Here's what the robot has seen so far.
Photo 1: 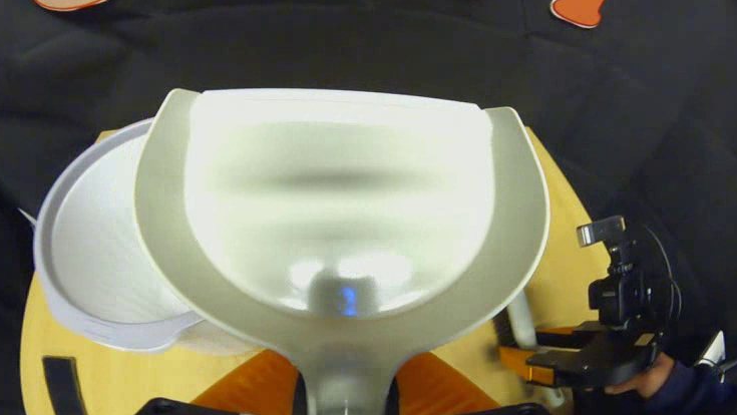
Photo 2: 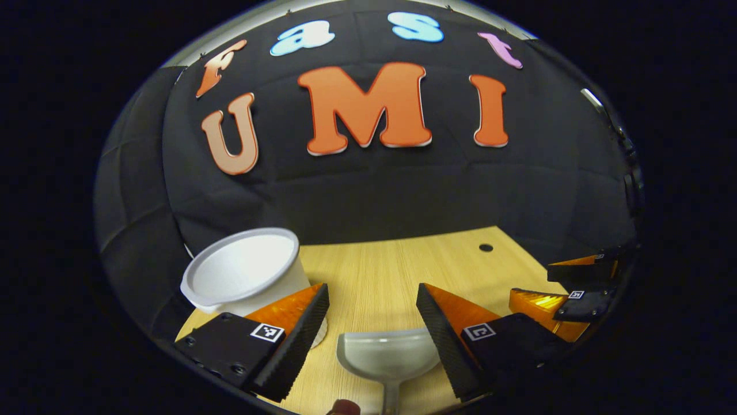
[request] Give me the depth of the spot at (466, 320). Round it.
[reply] 7 cm
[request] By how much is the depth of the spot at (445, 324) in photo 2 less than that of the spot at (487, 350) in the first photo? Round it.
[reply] 30 cm
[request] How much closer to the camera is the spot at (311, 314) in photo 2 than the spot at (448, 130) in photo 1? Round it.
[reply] 9 cm
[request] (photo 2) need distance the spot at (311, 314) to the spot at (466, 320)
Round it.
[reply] 9 cm
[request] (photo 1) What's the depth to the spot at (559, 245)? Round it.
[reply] 50 cm
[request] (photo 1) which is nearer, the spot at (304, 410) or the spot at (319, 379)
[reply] the spot at (304, 410)
